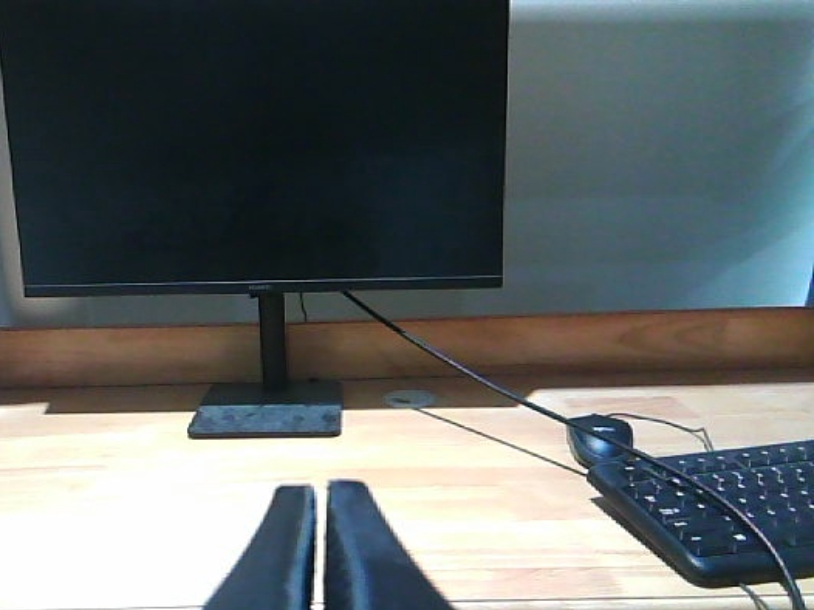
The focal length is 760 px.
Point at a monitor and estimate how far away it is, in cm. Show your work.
Position in the image: (251, 147)
Edge pixels: (16, 219), (502, 219)
Span in the image = 502 - 16 = 486 px
Physical span ≈ 54.8 cm
Depth = focal length * physical span / span in the image = 760 * 54.8 / 486 = 85.7 cm
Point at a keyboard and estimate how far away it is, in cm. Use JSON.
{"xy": [720, 503], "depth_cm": 62.5}
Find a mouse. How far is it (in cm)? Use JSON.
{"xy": [598, 445], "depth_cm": 77.9}
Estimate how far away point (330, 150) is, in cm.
85.2
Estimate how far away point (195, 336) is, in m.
1.015
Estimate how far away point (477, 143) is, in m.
0.853
